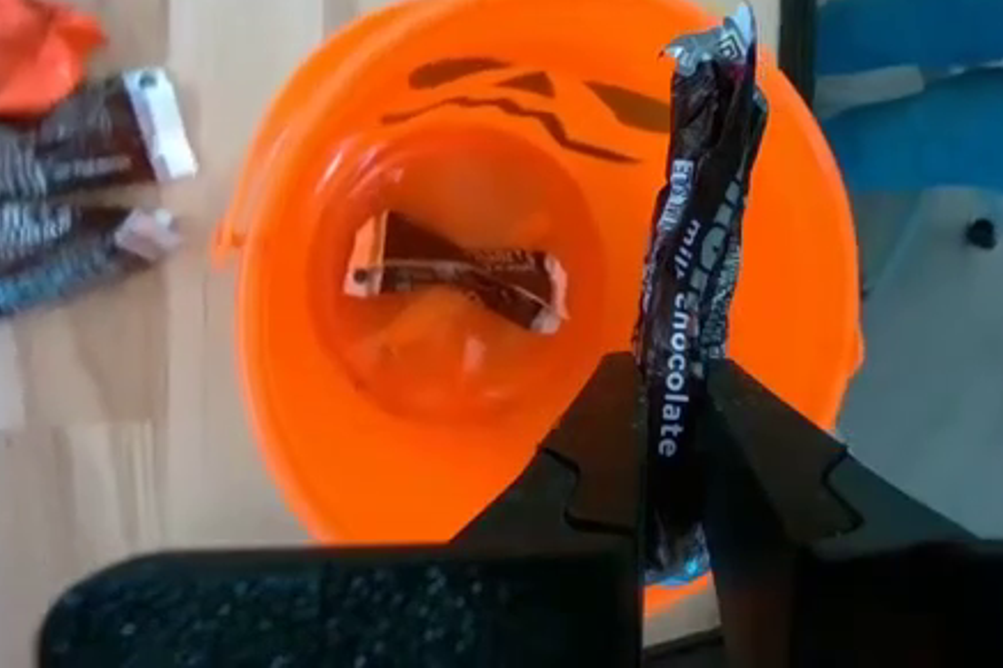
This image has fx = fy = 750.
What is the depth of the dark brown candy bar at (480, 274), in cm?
25.0
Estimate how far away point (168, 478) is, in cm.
23.0
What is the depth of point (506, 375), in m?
0.27
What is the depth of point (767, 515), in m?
0.07
